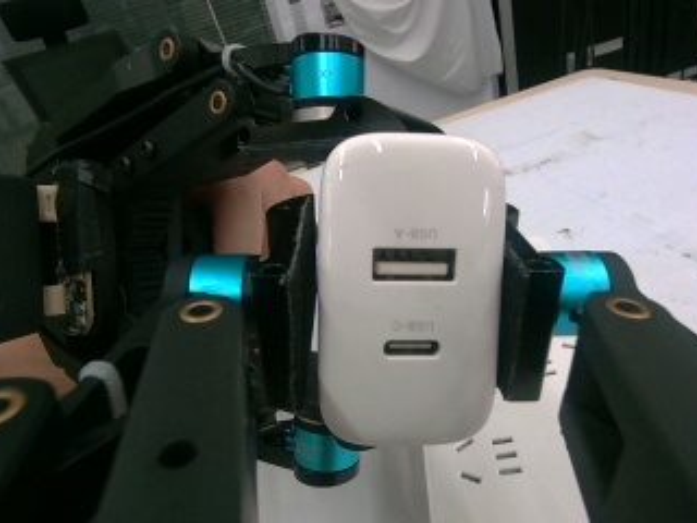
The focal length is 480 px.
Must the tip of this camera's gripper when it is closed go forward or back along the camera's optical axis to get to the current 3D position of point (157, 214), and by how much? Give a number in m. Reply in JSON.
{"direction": "forward", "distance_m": 0.027}

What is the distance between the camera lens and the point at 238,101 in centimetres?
10.2

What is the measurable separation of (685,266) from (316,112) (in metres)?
0.27

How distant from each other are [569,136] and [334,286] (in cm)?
46.4

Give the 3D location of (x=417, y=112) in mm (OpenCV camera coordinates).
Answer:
(264, -574, 1817)

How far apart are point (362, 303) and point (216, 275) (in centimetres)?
2.6

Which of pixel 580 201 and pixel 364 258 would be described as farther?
pixel 580 201

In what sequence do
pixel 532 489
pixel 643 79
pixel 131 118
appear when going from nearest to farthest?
pixel 131 118 → pixel 532 489 → pixel 643 79

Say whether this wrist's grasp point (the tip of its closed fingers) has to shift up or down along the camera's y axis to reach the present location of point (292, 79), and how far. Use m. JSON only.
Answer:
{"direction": "up", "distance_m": 0.045}

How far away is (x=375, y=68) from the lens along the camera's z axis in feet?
5.69

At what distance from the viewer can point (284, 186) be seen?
184 millimetres

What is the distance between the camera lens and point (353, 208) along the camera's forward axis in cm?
8.2

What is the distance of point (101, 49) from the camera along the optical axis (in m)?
1.49

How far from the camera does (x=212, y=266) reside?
0.08m

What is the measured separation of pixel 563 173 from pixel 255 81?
366 mm

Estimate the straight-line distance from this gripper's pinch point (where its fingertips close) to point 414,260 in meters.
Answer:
0.03

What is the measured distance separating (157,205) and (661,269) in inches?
10.91

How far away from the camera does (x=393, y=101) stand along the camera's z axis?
1796 millimetres

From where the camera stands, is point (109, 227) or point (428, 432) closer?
point (428, 432)

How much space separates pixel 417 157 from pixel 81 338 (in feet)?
0.36

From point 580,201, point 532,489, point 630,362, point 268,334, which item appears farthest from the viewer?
point 580,201

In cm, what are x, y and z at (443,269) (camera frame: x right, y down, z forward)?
(1.7, 0.1, 8.4)

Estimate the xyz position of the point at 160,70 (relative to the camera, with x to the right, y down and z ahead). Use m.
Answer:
(-0.044, -0.045, 0.111)

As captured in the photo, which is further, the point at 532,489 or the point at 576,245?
the point at 576,245

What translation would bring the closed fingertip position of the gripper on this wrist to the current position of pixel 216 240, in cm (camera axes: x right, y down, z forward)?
(-5.4, -1.3, 5.0)

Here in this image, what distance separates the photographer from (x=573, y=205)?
36.0 cm

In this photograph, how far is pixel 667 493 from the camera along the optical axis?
4.9 cm
